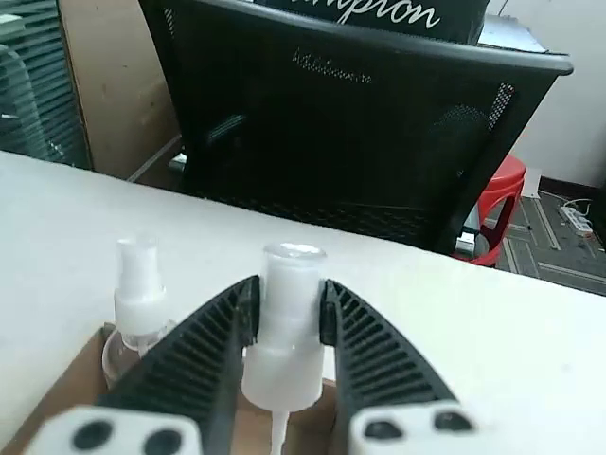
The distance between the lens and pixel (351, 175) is 580 millimetres.
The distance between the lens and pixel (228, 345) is 103 millimetres.
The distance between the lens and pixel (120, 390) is 85 millimetres.
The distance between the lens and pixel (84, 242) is 396 millimetres.
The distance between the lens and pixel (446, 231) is 611 millimetres.
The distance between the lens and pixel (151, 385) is 87 millimetres.
